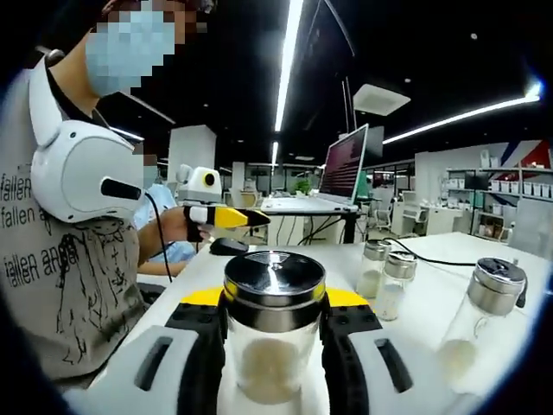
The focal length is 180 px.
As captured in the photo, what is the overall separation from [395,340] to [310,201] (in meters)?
0.615

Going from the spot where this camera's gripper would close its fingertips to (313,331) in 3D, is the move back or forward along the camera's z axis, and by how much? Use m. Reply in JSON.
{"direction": "back", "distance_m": 0.046}

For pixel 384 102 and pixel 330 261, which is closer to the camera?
pixel 330 261

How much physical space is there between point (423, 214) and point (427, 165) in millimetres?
2319

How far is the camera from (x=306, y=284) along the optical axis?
0.081 m

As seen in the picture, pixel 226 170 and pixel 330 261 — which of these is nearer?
pixel 330 261

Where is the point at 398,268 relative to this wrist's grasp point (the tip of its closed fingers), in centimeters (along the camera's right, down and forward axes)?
(13.6, 1.8, 4.2)

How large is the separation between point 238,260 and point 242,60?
2.895m

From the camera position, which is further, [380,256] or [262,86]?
[262,86]

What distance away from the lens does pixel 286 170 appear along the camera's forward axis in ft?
17.374

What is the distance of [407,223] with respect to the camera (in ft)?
9.604

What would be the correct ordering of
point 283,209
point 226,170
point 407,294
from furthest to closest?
point 226,170
point 283,209
point 407,294

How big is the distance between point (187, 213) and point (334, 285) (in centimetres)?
28.5

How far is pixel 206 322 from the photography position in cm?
6.5

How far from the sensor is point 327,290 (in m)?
0.096

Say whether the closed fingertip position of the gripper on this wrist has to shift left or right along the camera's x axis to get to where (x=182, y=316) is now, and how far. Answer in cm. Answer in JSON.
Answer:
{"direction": "left", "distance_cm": 5.4}

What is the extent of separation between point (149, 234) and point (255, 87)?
3.304 m

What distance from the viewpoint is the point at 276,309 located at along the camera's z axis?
0.235ft

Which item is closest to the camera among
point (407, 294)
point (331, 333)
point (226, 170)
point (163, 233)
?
point (331, 333)

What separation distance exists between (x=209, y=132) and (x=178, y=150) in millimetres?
994

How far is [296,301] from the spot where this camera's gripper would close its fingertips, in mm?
56

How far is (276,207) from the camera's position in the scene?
47.6 cm

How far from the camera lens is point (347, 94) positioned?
597 mm

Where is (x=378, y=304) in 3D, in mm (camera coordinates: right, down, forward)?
(138, 130, 186)

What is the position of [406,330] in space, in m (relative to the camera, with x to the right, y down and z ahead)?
(0.168, 0.158, 0.143)

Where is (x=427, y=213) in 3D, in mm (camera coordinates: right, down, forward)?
(2819, 122, 2482)

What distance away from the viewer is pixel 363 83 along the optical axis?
6.602 feet
